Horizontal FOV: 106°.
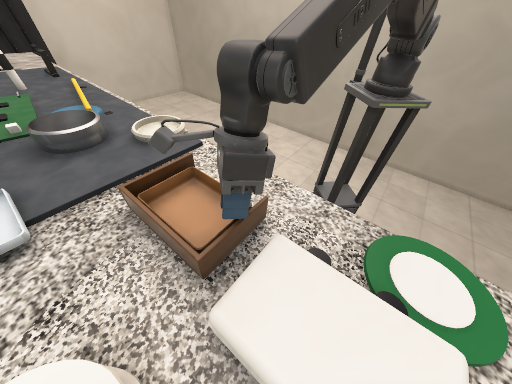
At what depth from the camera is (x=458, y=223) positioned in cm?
143.9

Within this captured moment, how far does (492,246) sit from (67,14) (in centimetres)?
426.5

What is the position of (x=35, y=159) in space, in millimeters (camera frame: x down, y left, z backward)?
(-77, 525, -457)

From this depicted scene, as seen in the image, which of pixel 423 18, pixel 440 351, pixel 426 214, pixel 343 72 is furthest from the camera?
pixel 343 72

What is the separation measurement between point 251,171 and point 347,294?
0.188m

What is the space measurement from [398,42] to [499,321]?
63.8 centimetres

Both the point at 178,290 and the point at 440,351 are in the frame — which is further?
the point at 178,290

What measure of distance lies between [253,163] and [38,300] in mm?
341

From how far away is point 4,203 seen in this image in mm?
353

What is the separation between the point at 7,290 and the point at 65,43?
120.23 inches

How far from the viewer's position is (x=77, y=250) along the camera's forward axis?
1.023ft

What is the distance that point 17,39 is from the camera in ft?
5.306

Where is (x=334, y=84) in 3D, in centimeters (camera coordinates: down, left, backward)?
(-105.8, -77.2, -188.9)

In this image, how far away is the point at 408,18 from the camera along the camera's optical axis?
36.9 cm

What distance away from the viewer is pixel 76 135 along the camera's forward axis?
47.1 centimetres

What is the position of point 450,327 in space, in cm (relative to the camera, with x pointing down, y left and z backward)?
(17.8, -25.5, -25.2)

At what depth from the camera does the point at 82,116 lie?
1.830 ft

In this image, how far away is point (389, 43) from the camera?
0.533m

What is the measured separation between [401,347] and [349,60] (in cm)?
213.9

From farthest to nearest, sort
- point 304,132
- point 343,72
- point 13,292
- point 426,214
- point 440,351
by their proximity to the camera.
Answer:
1. point 304,132
2. point 343,72
3. point 426,214
4. point 13,292
5. point 440,351

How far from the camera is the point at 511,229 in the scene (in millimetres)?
1423

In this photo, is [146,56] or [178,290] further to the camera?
[146,56]
